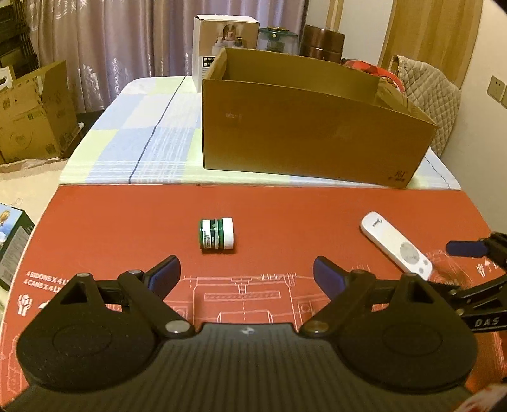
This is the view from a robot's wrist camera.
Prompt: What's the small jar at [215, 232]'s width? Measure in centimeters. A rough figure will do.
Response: 3 centimeters.

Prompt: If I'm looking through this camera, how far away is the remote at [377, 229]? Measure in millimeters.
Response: 258 millimeters.

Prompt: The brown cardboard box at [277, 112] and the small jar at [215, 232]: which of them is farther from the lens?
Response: The brown cardboard box.

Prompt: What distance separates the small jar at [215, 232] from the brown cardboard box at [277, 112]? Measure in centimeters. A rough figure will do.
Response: 15 centimeters.

